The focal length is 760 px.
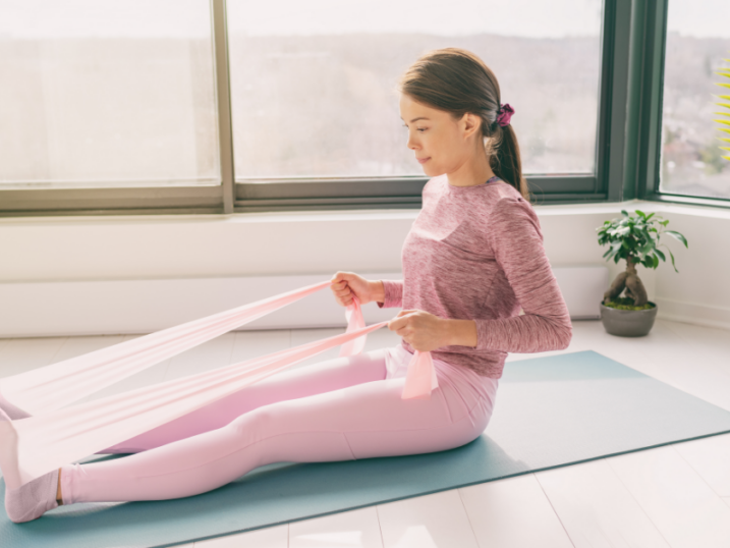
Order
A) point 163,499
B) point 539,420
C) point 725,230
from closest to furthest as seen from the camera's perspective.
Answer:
point 163,499
point 539,420
point 725,230

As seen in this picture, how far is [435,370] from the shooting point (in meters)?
1.76

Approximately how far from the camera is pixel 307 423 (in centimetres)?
167

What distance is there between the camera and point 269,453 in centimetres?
167

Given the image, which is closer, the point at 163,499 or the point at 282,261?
the point at 163,499

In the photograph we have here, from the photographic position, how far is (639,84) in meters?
3.36

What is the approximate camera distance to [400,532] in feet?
5.23

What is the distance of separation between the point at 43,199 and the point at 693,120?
281 cm

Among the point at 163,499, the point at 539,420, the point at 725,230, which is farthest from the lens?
the point at 725,230

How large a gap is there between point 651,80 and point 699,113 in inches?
10.1

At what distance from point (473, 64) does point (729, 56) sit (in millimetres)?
2052

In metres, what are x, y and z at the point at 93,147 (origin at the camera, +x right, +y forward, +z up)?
(-1.14, 3.22, 0.53)

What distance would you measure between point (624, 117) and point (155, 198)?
210cm

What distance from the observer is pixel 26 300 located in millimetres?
3056

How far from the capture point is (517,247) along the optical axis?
1580 mm

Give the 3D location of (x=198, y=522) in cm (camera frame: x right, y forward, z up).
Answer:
(-35, 161, -52)

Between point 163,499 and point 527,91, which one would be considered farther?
point 527,91

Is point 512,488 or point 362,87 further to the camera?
point 362,87

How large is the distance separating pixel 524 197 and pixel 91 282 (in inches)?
78.9

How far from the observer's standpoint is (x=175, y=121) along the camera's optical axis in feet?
10.6

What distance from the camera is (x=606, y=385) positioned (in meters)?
2.44

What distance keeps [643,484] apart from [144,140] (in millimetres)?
2414

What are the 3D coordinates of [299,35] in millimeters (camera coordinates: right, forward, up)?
(-278, 3252, 1024)
